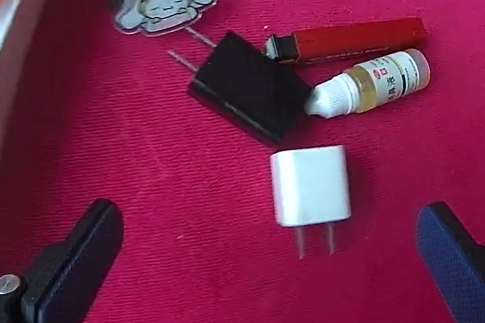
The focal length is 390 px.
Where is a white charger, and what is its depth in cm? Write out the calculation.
Pixel: (310, 180)
Edges: (275, 206), (348, 198)
Apparent size = √((348 - 275)² + (206 - 198)²) = 73 px
Physical size ≈ 2.8 cm
Distance = focal length × physical size / apparent size = 390 × 2.8 / 73 = 15.0 cm
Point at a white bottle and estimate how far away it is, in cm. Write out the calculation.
Pixel: (373, 83)
Edges: (358, 64), (375, 107)
Apparent size = √((375 - 358)² + (107 - 64)²) = 46 px
Physical size ≈ 2.0 cm
Distance = focal length × physical size / apparent size = 390 × 2.0 / 46 = 17.0 cm
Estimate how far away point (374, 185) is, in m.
0.17
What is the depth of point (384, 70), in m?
0.16
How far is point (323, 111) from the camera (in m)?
0.16
